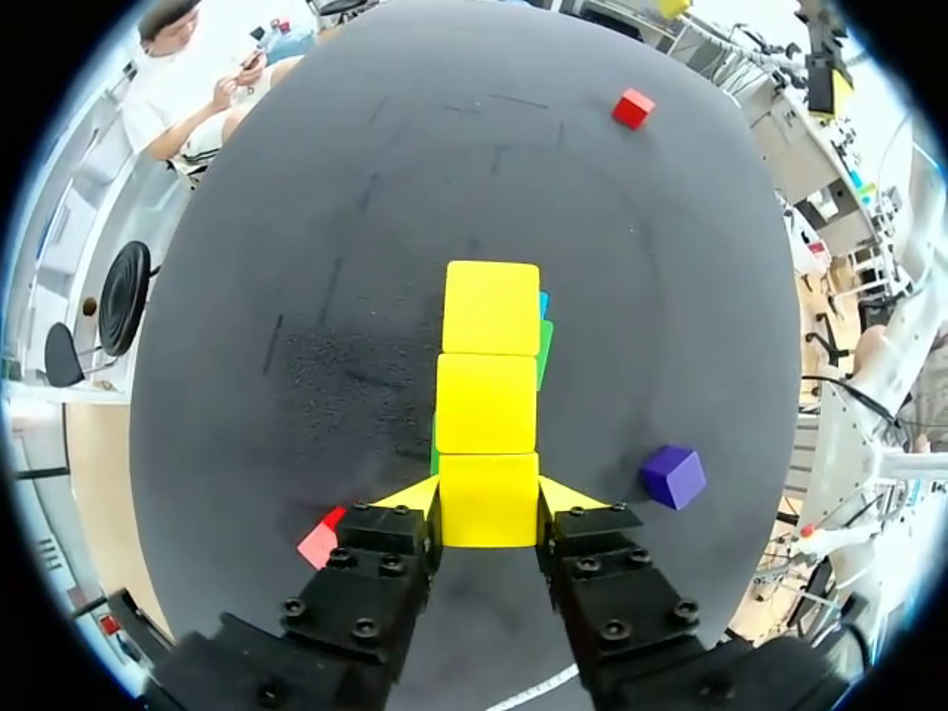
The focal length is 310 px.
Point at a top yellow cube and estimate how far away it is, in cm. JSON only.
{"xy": [492, 296], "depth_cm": 9.5}
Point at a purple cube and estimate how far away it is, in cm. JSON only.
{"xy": [673, 473], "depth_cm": 16.1}
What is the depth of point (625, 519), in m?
0.072
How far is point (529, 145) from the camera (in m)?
0.208
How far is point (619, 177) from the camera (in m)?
0.215
